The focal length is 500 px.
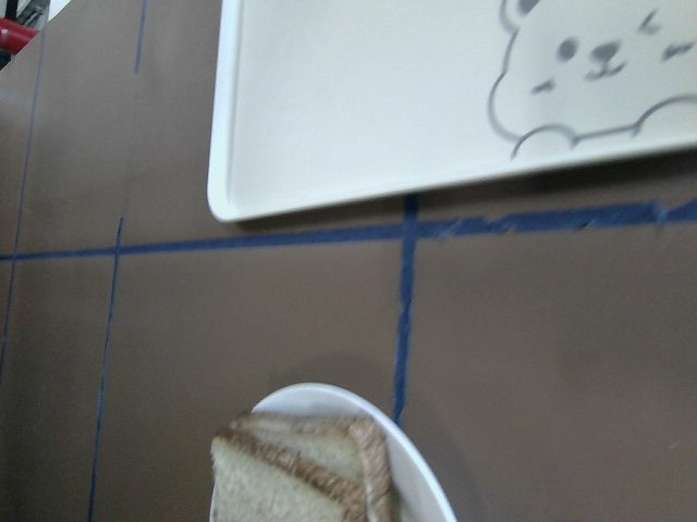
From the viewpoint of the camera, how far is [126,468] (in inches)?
19.68

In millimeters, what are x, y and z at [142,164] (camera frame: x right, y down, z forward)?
(-229, -104, 554)

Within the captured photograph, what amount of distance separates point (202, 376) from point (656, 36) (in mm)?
389

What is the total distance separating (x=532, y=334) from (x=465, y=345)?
0.119ft

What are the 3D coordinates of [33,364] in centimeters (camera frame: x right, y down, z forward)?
(-45.5, 15.2, 72.2)

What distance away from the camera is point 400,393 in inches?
11.41

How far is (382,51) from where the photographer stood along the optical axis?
1.086 feet

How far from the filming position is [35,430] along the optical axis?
27.04 inches

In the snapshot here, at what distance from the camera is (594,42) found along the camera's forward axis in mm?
239

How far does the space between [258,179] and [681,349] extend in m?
0.306

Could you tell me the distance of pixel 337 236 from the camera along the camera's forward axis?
1.114 ft

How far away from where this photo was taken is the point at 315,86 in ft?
1.224

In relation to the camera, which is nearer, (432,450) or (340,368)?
(432,450)

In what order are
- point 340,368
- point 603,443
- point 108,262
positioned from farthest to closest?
point 108,262 → point 340,368 → point 603,443

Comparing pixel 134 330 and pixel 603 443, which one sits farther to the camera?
pixel 134 330

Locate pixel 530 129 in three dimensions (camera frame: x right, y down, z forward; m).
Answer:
(0.091, -0.066, 0.255)

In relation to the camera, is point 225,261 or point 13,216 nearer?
point 225,261

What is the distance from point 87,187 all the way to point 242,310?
387 mm

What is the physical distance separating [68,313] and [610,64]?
0.664 m

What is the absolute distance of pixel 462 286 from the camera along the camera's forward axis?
272 millimetres

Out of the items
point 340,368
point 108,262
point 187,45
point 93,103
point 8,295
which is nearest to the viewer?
point 340,368

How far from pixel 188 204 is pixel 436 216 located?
278 millimetres

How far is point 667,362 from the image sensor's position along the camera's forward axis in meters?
0.205
